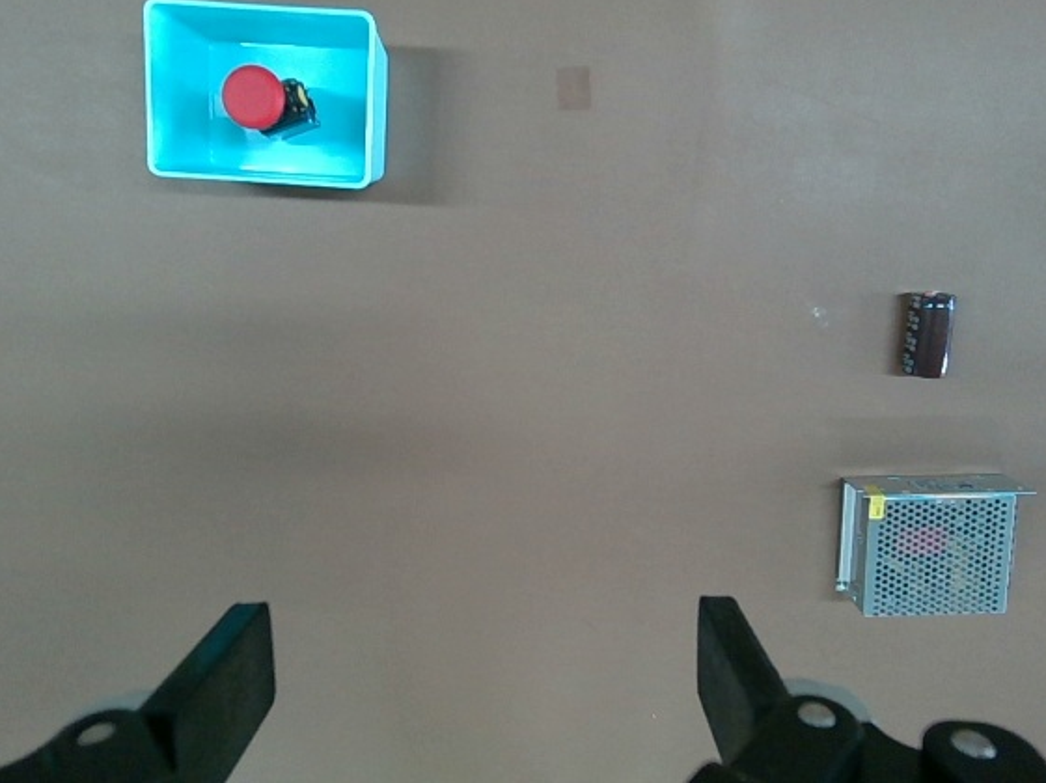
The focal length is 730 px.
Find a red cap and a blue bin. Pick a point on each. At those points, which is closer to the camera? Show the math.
Red cap: pixel (254, 94), depth ~ 44.6 cm
Blue bin: pixel (196, 38), depth ~ 49.8 cm
Depths: 44.6 < 49.8
Closer: red cap
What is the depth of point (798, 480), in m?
0.570
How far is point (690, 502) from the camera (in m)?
0.574
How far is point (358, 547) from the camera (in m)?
0.583
